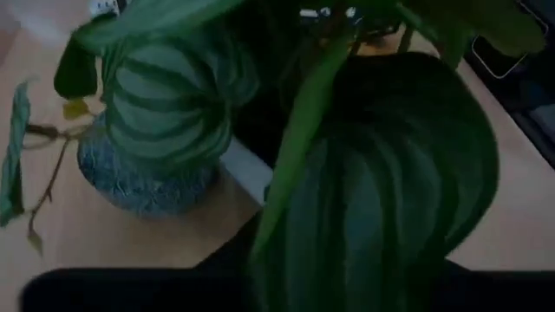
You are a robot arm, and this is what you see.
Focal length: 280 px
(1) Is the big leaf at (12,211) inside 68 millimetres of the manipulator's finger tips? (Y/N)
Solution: N
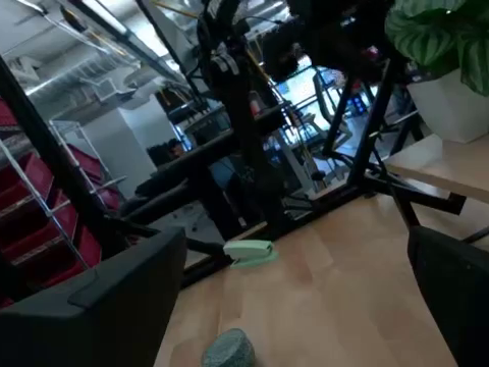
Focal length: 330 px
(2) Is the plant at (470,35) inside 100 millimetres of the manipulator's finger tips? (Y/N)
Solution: N
